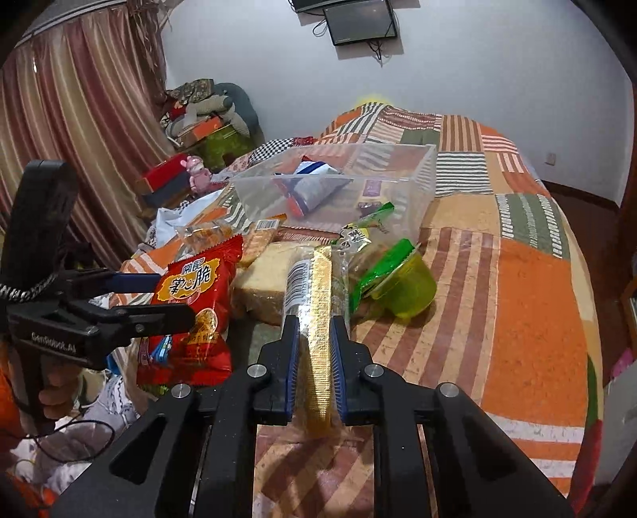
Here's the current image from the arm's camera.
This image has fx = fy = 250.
<question>What distance is pixel <498, 256> from the camera at?</question>
<answer>190 mm.</answer>
<question>Compare the depth of pixel <263, 79> and pixel <349, 211>; which is closer to the camera?</question>
<answer>Pixel <349, 211>.</answer>
<question>how far is pixel <263, 79> from pixel <498, 256> in real life</question>
<answer>1850 mm.</answer>
<question>Please tell me the depth of pixel <351, 85> as seen from the camera.</question>
<answer>1240 mm.</answer>
<question>What's the distance from my viewpoint to pixel <405, 105>?</question>
<answer>1210 mm.</answer>
<question>Out of pixel <239, 358> and pixel <324, 156>, which one is the farther away?</question>
<answer>Pixel <324, 156>.</answer>
